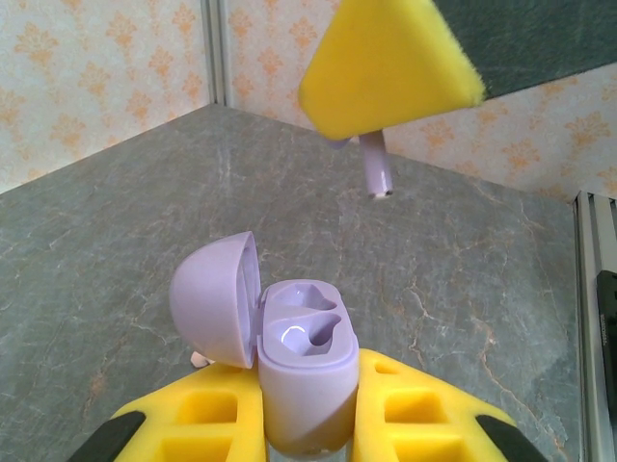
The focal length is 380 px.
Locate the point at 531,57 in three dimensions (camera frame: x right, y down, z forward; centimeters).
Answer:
(4.0, -3.1, 6.7)

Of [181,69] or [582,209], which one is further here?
[181,69]

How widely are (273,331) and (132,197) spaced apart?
1.663 feet

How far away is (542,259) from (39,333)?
0.558 m

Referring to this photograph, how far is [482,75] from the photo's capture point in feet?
0.224

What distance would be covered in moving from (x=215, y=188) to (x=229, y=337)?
0.507m

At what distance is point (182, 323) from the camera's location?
0.229 feet

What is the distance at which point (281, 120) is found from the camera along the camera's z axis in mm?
826

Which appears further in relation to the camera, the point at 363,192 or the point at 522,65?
the point at 363,192

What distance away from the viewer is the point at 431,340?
1.197 ft

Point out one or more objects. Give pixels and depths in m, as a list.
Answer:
- lavender charging case [301, 361]: 0.068 m
- lavender earbud [376, 166]: 0.089 m

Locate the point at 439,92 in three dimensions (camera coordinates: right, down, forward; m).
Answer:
(0.026, -0.026, 0.072)

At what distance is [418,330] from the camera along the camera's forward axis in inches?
14.70

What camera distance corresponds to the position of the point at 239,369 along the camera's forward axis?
0.247 feet

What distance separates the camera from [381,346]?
0.355 metres

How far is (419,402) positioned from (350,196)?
49.8 cm

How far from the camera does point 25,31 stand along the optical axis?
501 mm

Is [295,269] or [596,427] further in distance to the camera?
[295,269]
